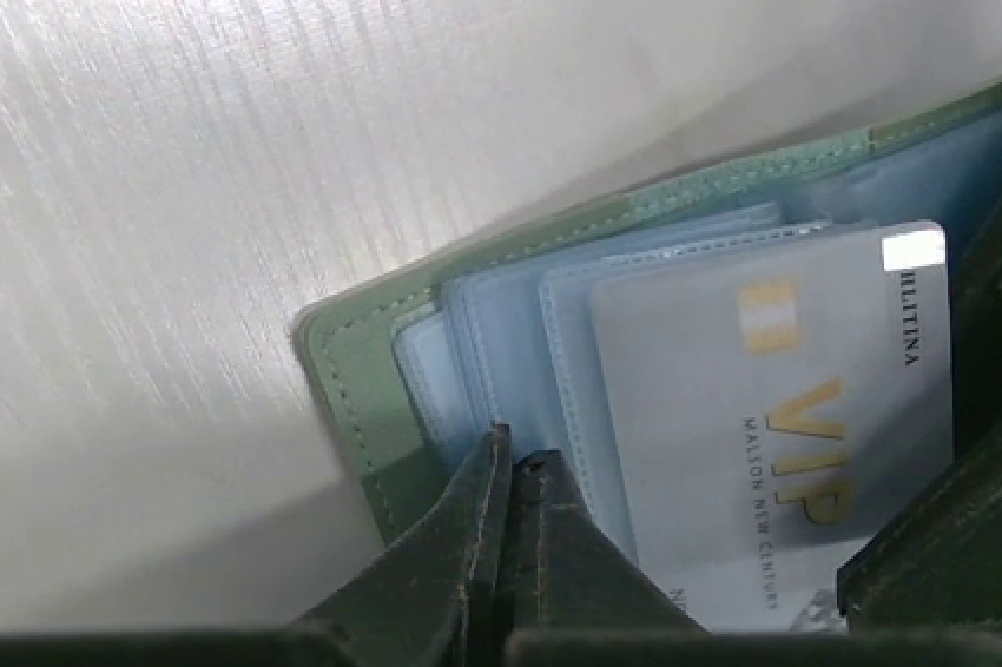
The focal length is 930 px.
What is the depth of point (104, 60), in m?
0.117
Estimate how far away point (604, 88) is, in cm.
16.0
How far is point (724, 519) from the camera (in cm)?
14.6
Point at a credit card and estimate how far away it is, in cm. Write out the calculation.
Position in the image: (781, 368)
Edges: (622, 465), (949, 405)
Apparent span = √((949 - 622)² + (465 - 405)²) = 332 px
Actual span ≈ 5.2 cm
Distance from the camera = focal length × actual span / apparent span = 930 × 5.2 / 332 = 14.6 cm
